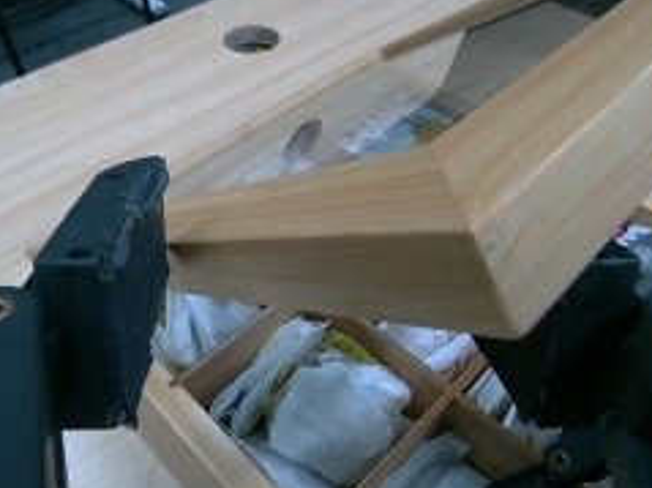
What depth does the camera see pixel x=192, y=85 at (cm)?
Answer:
46
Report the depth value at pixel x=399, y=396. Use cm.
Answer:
22
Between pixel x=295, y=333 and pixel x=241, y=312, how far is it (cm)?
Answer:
3
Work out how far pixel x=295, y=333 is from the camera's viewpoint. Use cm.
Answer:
23
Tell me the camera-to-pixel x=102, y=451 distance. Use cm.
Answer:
26
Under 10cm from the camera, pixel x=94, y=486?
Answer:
No
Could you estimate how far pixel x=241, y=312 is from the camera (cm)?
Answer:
25
